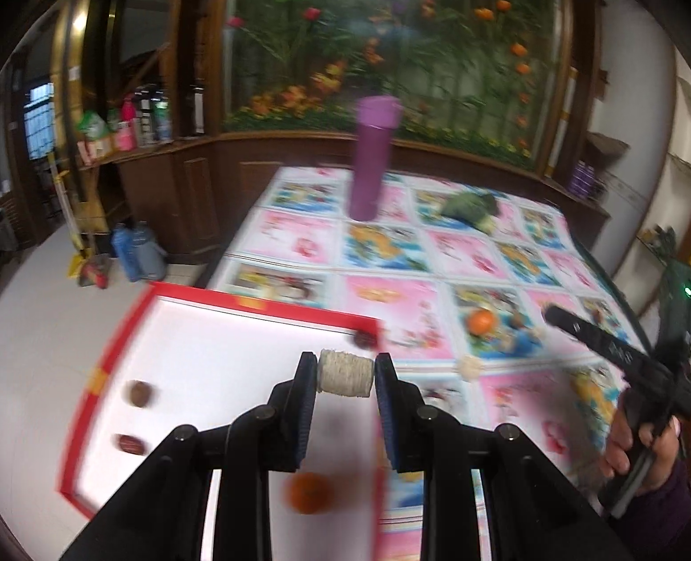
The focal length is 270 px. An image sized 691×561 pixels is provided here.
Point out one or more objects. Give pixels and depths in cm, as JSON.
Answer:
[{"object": "fruit-print tablecloth", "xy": [420, 327], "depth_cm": 31.0}, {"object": "tray", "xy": [242, 367], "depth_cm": 23.6}]

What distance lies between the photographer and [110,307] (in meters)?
1.187

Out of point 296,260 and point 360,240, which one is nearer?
point 296,260

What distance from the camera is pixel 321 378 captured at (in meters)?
0.107

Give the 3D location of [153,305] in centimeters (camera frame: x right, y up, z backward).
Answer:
(-22.4, -2.7, -26.3)

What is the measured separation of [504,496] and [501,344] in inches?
11.74

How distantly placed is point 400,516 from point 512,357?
0.225m

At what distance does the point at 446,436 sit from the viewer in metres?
0.062

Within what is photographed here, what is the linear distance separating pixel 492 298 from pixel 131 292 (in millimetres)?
1772

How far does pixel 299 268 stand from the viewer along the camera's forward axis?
37.2 cm

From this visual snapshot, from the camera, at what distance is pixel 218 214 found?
1451 mm

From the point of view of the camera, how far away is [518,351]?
28.8cm

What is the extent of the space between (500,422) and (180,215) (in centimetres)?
158.8

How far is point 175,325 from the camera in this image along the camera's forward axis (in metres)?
0.256

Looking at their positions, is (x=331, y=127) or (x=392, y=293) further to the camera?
(x=331, y=127)

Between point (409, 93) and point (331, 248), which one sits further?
point (409, 93)

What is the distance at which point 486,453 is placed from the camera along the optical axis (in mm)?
61

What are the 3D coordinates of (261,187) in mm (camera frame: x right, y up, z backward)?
(-446, 498, -1360)
